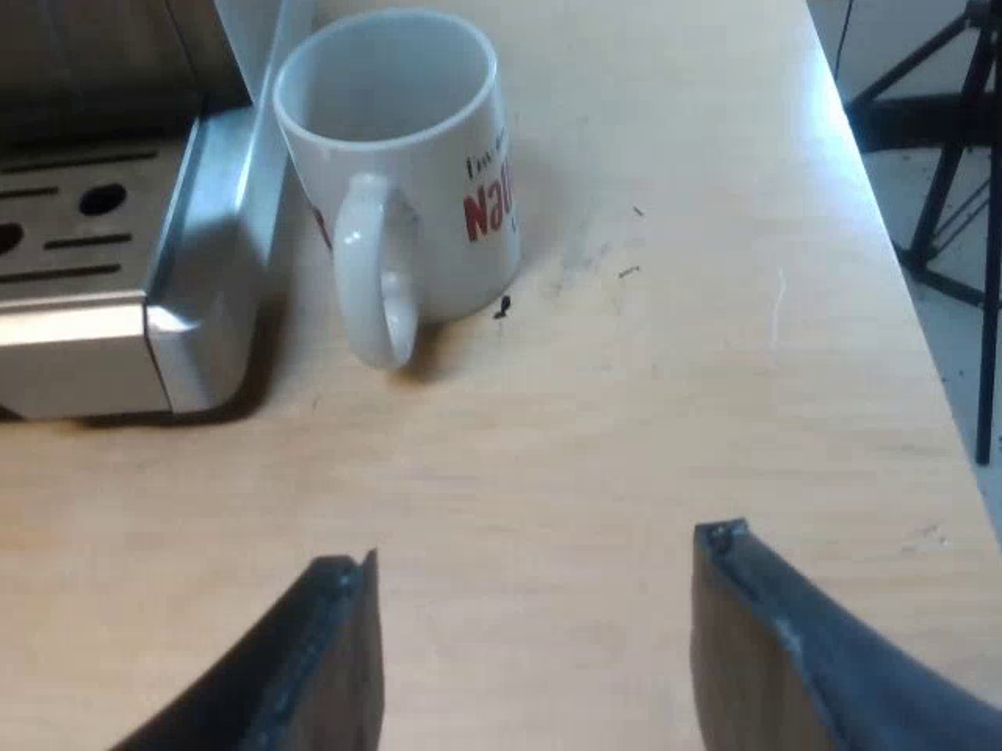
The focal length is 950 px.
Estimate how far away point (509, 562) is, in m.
0.329
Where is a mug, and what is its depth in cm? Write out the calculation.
Position in the image: (387, 100)
Endpoints: (313, 211), (507, 149)
Size in pixels = √((507 − 313)² + (211 − 149)²) = 204 px
Real size ≈ 7.6 cm
Depth = focal length × real size ÷ size in pixels = 950 × 7.6 ÷ 204 = 35.4 cm
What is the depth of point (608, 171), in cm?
44.2
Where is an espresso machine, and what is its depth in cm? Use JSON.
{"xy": [144, 157], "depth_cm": 38.9}
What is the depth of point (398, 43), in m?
0.373
